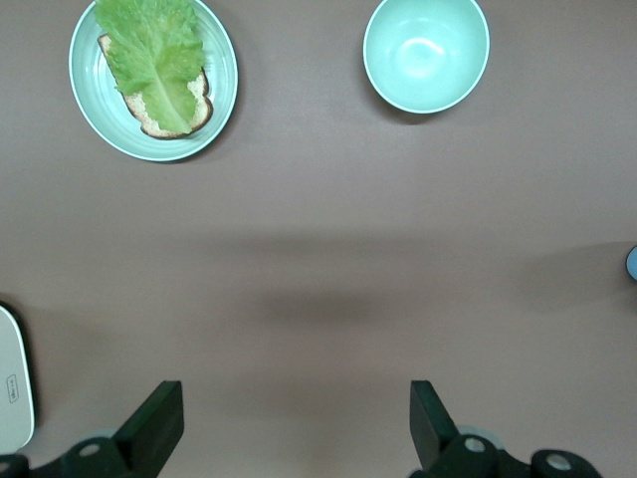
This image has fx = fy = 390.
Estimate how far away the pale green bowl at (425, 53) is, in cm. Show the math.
Real size: about 13.4 cm
Opposite edges: (362, 57), (488, 57)
Apparent size = 488 - 362 = 126 px
Distance = focal length * real size / apparent size = 390 * 13.4 / 126 = 41.5 cm
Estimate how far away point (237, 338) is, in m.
0.541
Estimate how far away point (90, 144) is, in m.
0.491
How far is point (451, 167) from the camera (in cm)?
48.7
